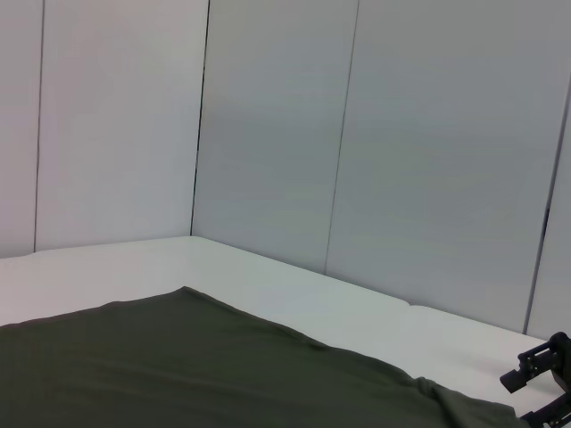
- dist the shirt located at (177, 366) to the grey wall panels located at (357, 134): 57.1 cm
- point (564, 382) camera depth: 54.0 cm
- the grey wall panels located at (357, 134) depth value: 99.8 cm
